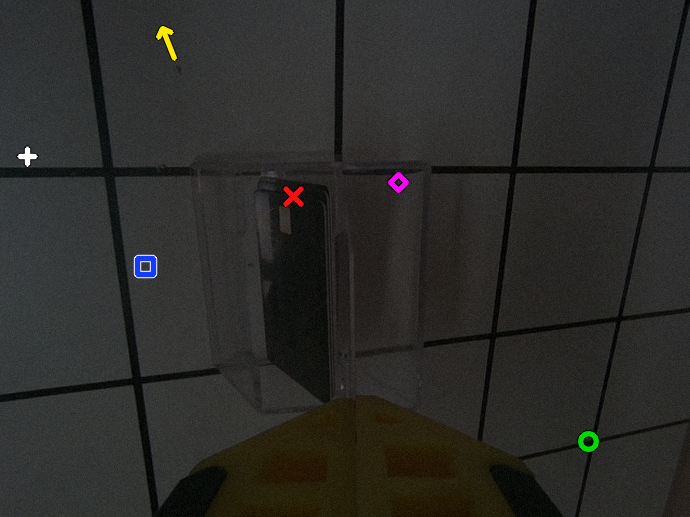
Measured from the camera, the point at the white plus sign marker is 6.6 inches away.
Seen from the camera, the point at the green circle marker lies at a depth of 12.4 inches.
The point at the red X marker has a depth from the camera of 6.3 inches.
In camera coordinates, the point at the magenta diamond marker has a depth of 8.5 inches.
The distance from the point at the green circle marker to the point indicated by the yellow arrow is 14.6 inches.
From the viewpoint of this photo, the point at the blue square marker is 7.6 inches away.
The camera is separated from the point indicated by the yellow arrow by 6.7 inches.
